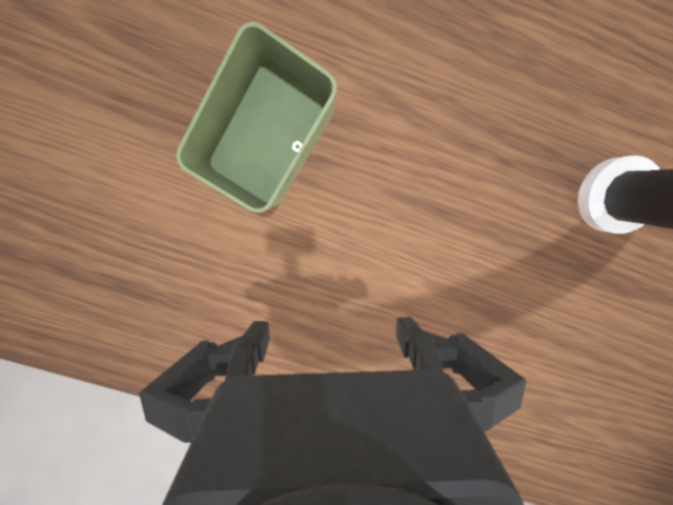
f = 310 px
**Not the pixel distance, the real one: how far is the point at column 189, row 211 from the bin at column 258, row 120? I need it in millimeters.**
The Euclidean distance from the point at column 189, row 211 to the bin at column 258, row 120 measures 135 millimetres.

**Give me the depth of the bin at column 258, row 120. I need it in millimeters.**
The camera sees the bin at column 258, row 120 at a depth of 352 millimetres.

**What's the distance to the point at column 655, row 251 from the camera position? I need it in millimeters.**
The depth of the point at column 655, row 251 is 406 millimetres.

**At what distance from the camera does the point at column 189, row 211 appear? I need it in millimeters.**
Along the camera's viewing axis, the point at column 189, row 211 is 375 millimetres out.

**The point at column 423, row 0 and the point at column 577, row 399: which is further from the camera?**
Between the point at column 423, row 0 and the point at column 577, row 399, the greater distance from the camera belongs to the point at column 577, row 399.

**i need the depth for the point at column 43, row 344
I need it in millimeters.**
The z-distance from the camera to the point at column 43, row 344 is 405 millimetres.

